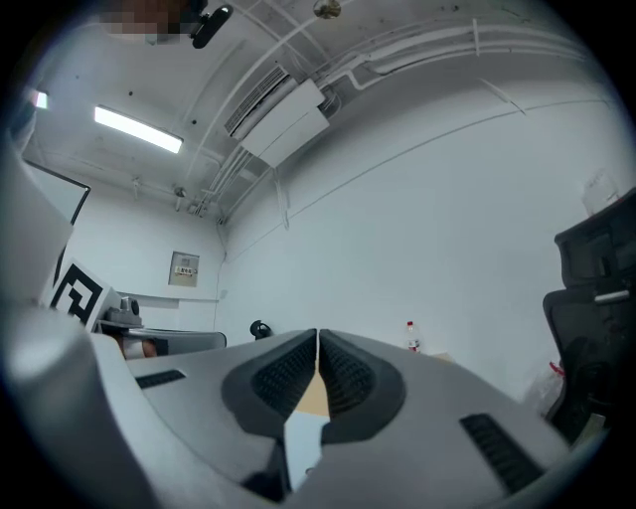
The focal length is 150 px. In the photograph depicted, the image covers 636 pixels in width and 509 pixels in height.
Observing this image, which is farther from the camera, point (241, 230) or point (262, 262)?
point (241, 230)

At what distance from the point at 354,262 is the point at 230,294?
2003 millimetres

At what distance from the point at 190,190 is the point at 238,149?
3.676 feet

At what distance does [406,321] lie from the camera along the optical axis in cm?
76.9

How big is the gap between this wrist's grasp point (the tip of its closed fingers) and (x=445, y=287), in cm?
91.9

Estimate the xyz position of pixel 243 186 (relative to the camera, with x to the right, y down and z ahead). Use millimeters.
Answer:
(-1237, -1101, 2160)

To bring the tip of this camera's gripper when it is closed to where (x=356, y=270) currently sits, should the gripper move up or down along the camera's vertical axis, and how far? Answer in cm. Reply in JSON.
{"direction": "down", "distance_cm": 6.4}

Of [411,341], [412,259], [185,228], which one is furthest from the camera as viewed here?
[185,228]

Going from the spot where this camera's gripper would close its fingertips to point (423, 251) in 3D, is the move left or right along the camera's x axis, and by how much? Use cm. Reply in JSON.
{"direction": "right", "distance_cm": 62.5}

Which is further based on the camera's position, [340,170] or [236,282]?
[236,282]

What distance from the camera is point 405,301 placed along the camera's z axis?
79.8cm

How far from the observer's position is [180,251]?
1885 millimetres

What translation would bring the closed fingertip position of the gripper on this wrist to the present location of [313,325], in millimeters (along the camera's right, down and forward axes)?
(-46, 520, 1028)

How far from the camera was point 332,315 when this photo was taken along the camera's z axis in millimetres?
1058

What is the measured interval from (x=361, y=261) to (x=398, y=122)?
1347mm

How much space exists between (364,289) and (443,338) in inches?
22.27

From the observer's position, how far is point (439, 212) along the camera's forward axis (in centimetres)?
76.2

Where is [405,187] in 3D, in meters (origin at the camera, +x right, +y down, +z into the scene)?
(0.599, -0.467, 0.913)

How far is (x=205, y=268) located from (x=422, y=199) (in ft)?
9.681

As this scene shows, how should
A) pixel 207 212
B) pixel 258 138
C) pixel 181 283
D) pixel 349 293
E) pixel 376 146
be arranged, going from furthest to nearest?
pixel 207 212 → pixel 181 283 → pixel 258 138 → pixel 376 146 → pixel 349 293

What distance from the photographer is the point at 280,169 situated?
196.0 cm

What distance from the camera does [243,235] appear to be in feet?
6.975

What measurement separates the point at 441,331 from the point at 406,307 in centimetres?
24.5

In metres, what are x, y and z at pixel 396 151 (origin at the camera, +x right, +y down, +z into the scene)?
(0.612, -0.829, 0.996)

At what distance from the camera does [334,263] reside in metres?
1.137

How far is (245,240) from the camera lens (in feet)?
6.737

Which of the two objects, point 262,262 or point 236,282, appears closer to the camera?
point 262,262
